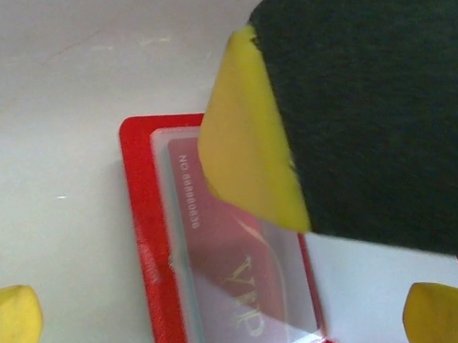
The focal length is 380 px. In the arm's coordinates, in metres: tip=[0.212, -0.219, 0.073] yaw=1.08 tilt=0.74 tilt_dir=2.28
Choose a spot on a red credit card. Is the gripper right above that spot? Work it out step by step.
Red credit card: pixel (234, 270)
Spot straight below the gripper: (182, 288)
Offset right in the image ≈ 0.020 m
Offset up in the image ≈ 0.006 m
Image right, in the arm's axes = (cos(yaw), sin(yaw)) = (cos(1.08), sin(1.08)) = (0.471, 0.882)
Image up, in the arm's axes = (-sin(yaw), cos(yaw)) = (-0.882, 0.471)
Move = offset right × image right + offset up × image up = 0.020 × (0.471, 0.882) + 0.006 × (-0.882, 0.471) = (0.004, 0.020) m
Goal = tip + move = (0.212, -0.219) + (0.004, 0.020) = (0.216, -0.199) m
Length of the move = √(0.004² + 0.020²) = 0.02040 m
Lined up (within 0.02 m)? 0.02040 ≥ 0.02, so no
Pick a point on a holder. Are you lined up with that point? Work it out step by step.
Holder: pixel (146, 252)
Spot straight below the gripper: (182, 288)
Offset right in the image ≈ -0.014 m
Offset up in the image ≈ 0.013 m
Image right, in the arm's axes = (cos(yaw), sin(yaw)) = (cos(1.08), sin(1.08)) = (0.471, 0.882)
Image up, in the arm's axes = (-sin(yaw), cos(yaw)) = (-0.882, 0.471)
Move = offset right × image right + offset up × image up = -0.014 × (0.471, 0.882) + 0.013 × (-0.882, 0.471) = (-0.018, -0.006) m
Goal = tip + move = (0.212, -0.219) + (-0.018, -0.006) = (0.194, -0.225) m
Length of the move = √((-0.018)² + (-0.006)²) = 0.019 m
Lined up (within 0.02 m)? 0.019 < 0.02, so yes
